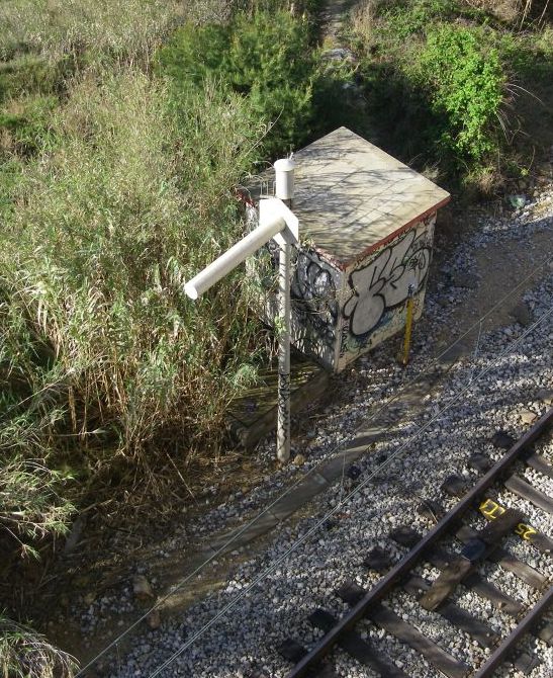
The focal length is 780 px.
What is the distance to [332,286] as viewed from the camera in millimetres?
8539

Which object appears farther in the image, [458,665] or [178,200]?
[178,200]

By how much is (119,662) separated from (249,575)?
1407 mm

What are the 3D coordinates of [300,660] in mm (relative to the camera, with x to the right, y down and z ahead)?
(208, 2753, 6695)

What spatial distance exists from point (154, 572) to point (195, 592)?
470 mm

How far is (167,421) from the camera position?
8055 millimetres

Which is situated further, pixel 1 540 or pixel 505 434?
pixel 505 434

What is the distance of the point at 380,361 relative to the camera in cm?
962

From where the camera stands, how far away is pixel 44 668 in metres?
6.02

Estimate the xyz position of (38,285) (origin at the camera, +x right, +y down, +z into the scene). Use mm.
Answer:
(-2264, -506, 7441)

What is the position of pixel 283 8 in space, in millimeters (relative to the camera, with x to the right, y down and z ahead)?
(127, -5942, 14055)

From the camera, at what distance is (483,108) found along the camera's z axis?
1176 cm

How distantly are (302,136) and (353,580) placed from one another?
242 inches

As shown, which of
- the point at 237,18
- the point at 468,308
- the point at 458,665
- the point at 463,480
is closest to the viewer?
the point at 458,665

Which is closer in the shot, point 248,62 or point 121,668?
point 121,668

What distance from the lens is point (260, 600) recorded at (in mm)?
7238

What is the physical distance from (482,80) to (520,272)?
3138 mm

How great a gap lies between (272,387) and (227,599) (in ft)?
8.53

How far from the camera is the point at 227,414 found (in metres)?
8.72

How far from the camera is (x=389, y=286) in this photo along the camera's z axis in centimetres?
928

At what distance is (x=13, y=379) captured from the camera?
7.82 m

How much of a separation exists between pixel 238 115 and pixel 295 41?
8.57ft

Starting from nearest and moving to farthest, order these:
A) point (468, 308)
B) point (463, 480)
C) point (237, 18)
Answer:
point (463, 480)
point (468, 308)
point (237, 18)
